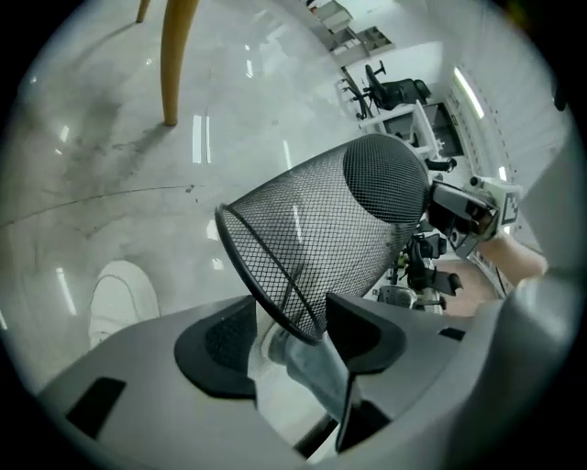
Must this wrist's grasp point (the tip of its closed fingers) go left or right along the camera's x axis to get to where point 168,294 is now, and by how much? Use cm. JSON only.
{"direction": "left", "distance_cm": 20.6}

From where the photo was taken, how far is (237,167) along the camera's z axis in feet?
0.90

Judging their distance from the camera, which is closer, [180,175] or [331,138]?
[180,175]

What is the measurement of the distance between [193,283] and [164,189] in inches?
6.50

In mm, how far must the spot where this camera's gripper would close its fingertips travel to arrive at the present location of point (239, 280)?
196

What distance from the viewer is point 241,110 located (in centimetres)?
27.9

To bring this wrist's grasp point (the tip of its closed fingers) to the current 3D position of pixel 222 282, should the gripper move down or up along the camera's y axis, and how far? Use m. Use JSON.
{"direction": "down", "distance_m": 0.045}

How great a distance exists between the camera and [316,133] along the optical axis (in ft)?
1.76

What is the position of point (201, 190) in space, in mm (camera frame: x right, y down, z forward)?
(-163, -73, 222)

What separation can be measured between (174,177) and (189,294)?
0.20 metres

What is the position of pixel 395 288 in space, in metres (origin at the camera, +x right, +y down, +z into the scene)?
(1.059, 0.590, 1.146)

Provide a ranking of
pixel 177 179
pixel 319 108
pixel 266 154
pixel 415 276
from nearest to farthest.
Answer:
pixel 177 179
pixel 266 154
pixel 319 108
pixel 415 276

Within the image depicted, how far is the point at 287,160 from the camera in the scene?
389mm

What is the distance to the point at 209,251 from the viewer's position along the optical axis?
227 mm

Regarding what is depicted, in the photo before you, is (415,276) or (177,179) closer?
(177,179)

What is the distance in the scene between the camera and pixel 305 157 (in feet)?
1.51

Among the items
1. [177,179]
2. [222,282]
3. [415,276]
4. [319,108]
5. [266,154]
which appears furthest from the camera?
[415,276]

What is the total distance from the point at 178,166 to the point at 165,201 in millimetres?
66

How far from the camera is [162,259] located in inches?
6.69

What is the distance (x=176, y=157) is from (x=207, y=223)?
134 mm

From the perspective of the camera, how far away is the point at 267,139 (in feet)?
1.10

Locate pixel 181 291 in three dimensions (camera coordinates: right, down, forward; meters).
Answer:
(-0.183, 0.102, 0.184)

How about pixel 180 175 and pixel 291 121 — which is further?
pixel 291 121

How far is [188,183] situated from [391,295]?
5.390 feet

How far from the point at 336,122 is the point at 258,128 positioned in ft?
2.32

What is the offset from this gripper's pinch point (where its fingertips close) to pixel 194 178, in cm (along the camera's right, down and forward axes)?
(-18.1, -14.7, 10.3)

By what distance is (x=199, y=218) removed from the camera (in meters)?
0.22
